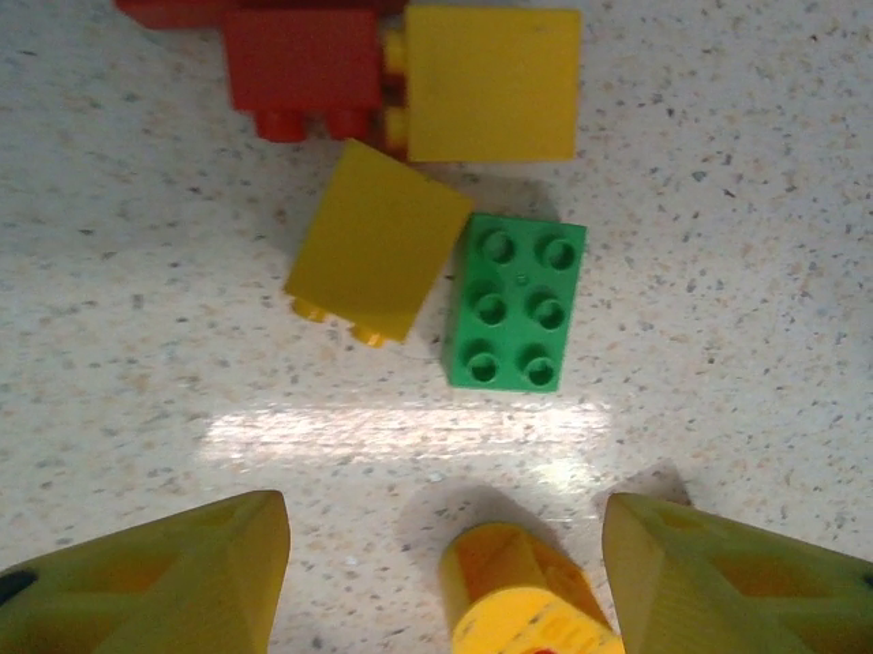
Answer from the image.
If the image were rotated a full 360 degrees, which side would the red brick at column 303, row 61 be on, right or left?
left
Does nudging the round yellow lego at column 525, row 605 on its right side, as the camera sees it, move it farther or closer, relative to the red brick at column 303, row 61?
closer
